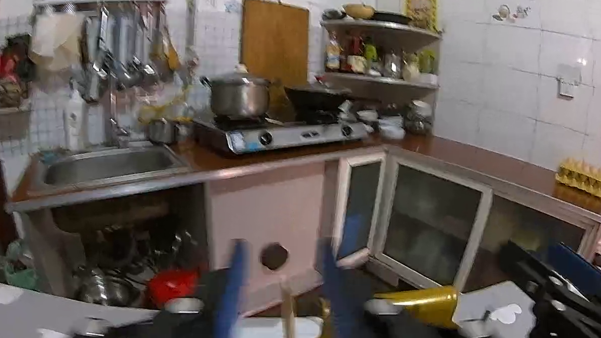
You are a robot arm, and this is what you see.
I need the width of the pot at (238, 95). [centimetres]
Answer:
22.8 centimetres
Range to the pot at (238, 95)? [centimetres]
Answer:
113.8 centimetres
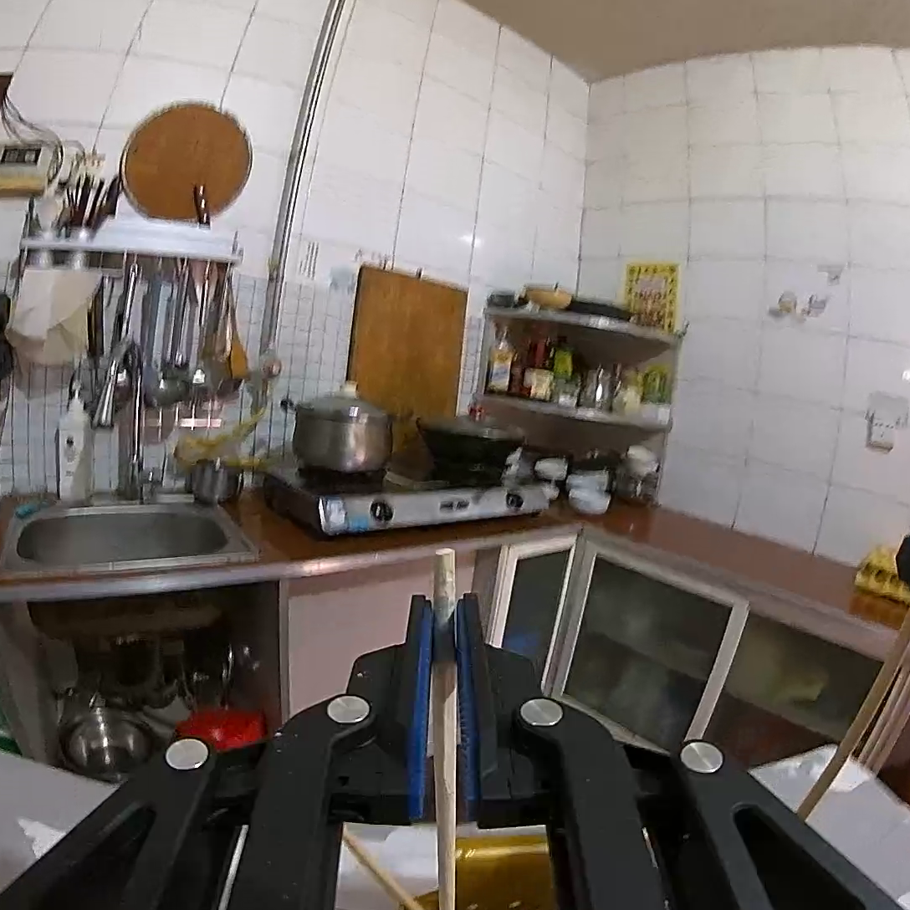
Range to the pot at (342, 432)? [centimetres]
Answer:
116.5 centimetres
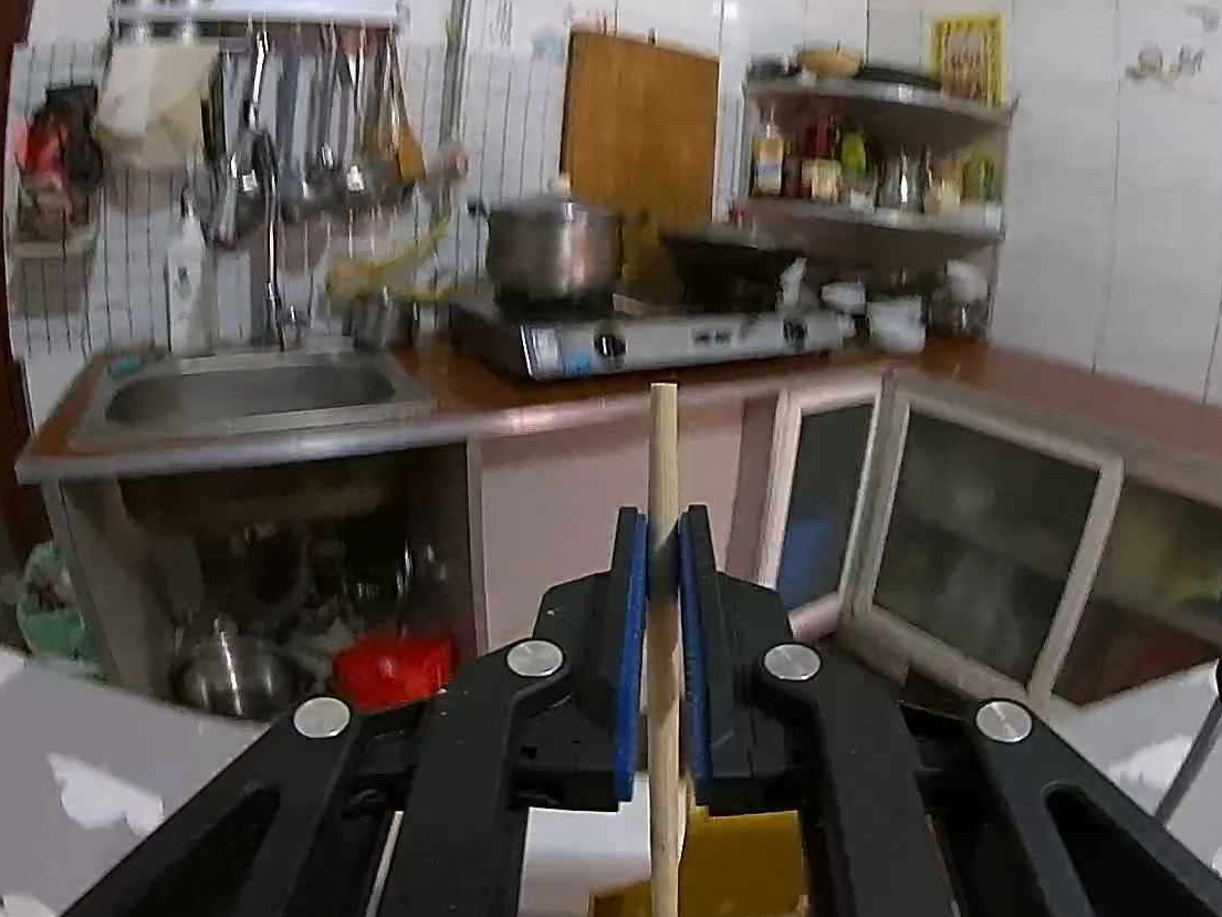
Range to the pot at (552, 247)? [centimetres]
Answer:
111.9 centimetres
